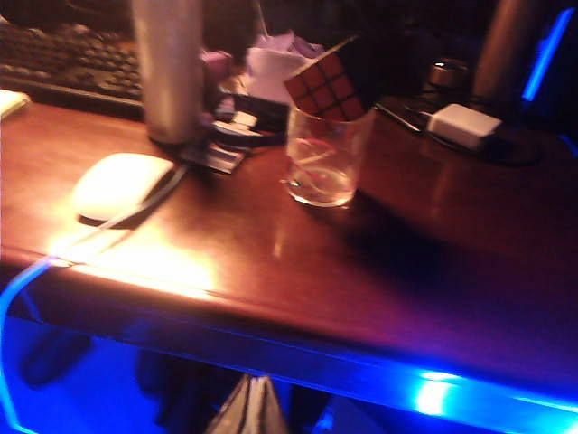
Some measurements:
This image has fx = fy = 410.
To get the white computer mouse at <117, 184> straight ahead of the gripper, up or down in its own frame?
Shift down.
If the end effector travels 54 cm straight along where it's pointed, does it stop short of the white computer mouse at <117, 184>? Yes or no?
no
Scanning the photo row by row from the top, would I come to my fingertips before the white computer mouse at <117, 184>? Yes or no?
No.
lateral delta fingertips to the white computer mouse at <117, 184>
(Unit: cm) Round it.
Approximately 15 cm to the left.
